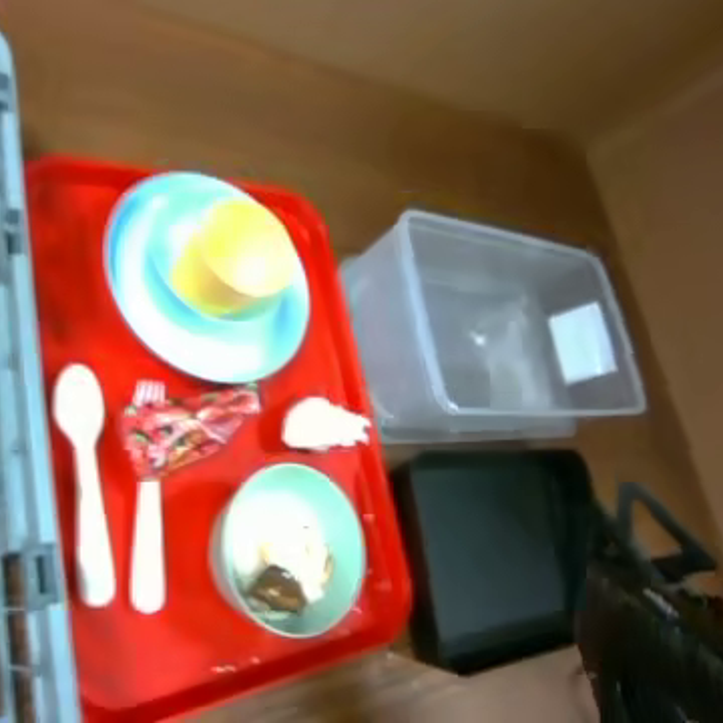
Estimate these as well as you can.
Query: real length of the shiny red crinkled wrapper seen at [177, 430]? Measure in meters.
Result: around 0.091m
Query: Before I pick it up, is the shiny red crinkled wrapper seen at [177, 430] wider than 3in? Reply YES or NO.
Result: NO.
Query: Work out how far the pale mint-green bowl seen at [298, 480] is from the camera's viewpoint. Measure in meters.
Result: Roughly 0.508m from the viewpoint.
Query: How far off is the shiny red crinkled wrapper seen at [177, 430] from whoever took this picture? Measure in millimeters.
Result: Estimated at 482mm.
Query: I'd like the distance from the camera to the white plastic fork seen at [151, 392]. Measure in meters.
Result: The camera is 0.487m from the white plastic fork seen at [151, 392].
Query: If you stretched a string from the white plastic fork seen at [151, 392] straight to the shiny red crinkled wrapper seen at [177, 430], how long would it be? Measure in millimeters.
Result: Looks like 35mm.
